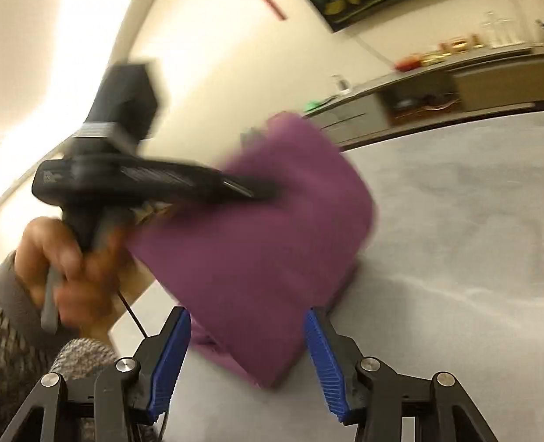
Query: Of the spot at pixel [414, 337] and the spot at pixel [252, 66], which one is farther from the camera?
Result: spot at pixel [252, 66]
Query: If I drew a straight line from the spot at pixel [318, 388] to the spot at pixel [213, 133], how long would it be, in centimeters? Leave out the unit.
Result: 284.2
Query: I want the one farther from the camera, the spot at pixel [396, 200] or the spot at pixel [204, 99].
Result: spot at pixel [204, 99]
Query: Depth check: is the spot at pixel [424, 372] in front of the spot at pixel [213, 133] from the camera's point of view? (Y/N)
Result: Y.
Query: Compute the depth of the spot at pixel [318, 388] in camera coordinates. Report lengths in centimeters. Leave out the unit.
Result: 22.4
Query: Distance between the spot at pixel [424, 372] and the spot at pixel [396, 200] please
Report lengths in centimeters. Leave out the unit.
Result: 28.7
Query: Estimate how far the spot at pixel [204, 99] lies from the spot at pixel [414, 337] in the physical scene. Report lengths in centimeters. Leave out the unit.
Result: 272.6
